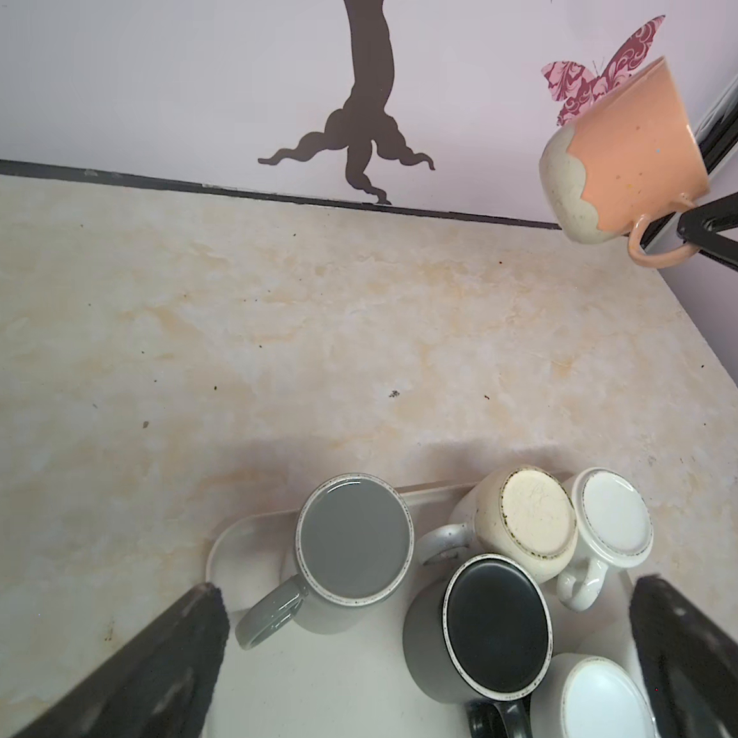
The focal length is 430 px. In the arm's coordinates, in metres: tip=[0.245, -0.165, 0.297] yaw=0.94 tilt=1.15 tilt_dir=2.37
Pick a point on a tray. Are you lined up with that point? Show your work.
Tray: pixel (318, 699)
Going straight down, the gripper lands at: (307, 693)
Error right in the picture: about 0.009 m
Error up in the picture: about -0.004 m
Picture right, in the arm's axes = (cos(yaw), sin(yaw)) = (cos(0.94), sin(0.94)) = (0.590, 0.808)
Picture up, in the arm's axes = (-sin(yaw), cos(yaw)) = (-0.808, 0.590)
Move = error right * picture right + error up * picture up = 0.009 * (0.590, 0.808) + (-0.004) * (-0.808, 0.590) = (0.009, 0.005) m
New position = tip + move = (0.245, -0.165) + (0.009, 0.005) = (0.254, -0.160) m
Distance to move = sqrt(0.009^2 + 0.005^2) = 0.010 m
Lined up (within 0.02 m)? 0.010 < 0.02, so yes
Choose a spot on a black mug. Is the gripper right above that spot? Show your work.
Black mug: pixel (476, 630)
Going straight down, the gripper lands at: (307, 693)
Error right in the picture: about 0.095 m
Error up in the picture: about 0.027 m
Picture right, in the arm's axes = (cos(yaw), sin(yaw)) = (cos(0.94), sin(0.94)) = (0.590, 0.808)
Picture up, in the arm's axes = (-sin(yaw), cos(yaw)) = (-0.808, 0.590)
Move = error right * picture right + error up * picture up = 0.095 * (0.590, 0.808) + 0.027 * (-0.808, 0.590) = (0.034, 0.093) m
New position = tip + move = (0.245, -0.165) + (0.034, 0.093) = (0.279, -0.072) m
Distance to move = sqrt(0.034^2 + 0.093^2) = 0.099 m
Lined up (within 0.02 m)? 0.099 >= 0.02, so no
